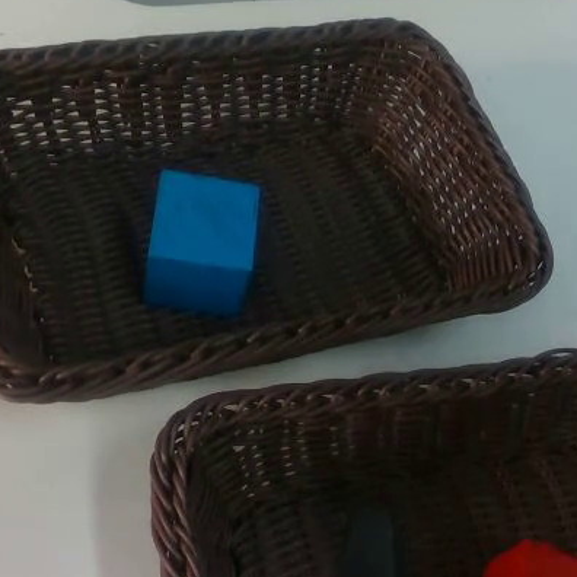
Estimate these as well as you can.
The blue cube: how wide? -> 4.8 cm.
